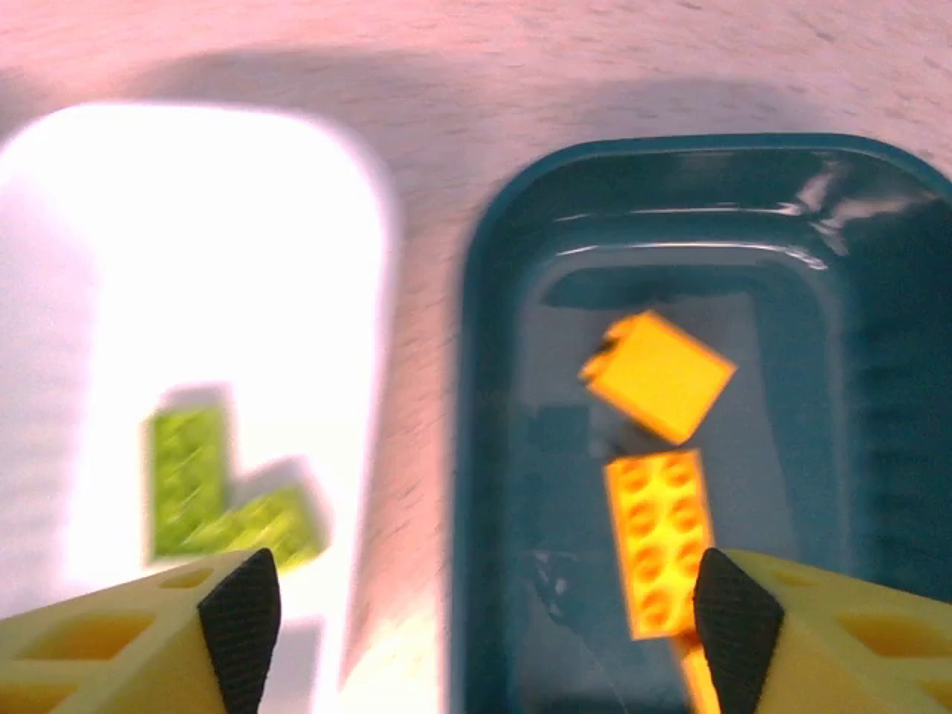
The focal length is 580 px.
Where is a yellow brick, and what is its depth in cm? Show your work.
Location: (652, 372)
Endpoints: (629, 414), (683, 332)
Size in the image = sqrt((683 - 629)**2 + (414 - 332)**2) = 98 px
Real size ~ 3.5 cm
Distance from the camera = focal length * real size / size in the image = 580 * 3.5 / 98 = 20.7 cm
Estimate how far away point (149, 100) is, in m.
0.284
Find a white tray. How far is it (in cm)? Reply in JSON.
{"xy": [194, 249], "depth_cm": 26.7}
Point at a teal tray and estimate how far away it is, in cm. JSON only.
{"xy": [798, 252], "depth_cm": 23.3}
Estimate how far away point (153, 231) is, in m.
0.264
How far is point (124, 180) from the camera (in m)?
0.243
